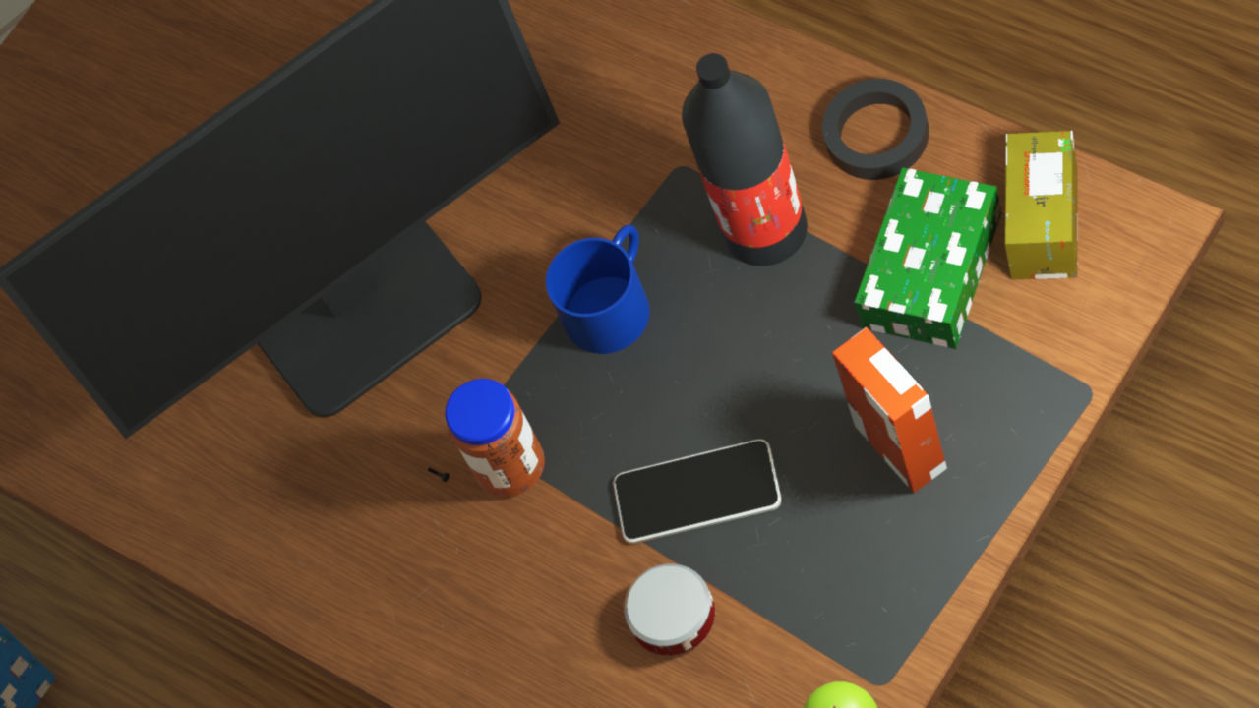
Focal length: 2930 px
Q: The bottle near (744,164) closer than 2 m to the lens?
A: No.
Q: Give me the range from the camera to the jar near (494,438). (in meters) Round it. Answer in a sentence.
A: From the viewpoint of this photo, the jar near (494,438) is 2.8 m away.
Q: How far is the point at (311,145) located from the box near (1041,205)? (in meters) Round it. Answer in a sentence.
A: Taking depth into account, the point at (311,145) and the box near (1041,205) are 0.7 m apart.
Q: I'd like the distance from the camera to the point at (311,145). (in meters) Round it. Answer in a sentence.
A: The point at (311,145) appears at a camera distance of 2.8 m.
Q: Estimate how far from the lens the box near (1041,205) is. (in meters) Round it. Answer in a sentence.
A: From the lens, the box near (1041,205) is about 2.9 m away.
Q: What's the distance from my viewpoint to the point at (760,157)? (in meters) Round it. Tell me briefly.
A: The point at (760,157) sits 2.8 m from the camera.
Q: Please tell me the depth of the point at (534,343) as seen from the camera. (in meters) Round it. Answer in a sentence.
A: The distance from the camera to the point at (534,343) comes out to 3.0 m.
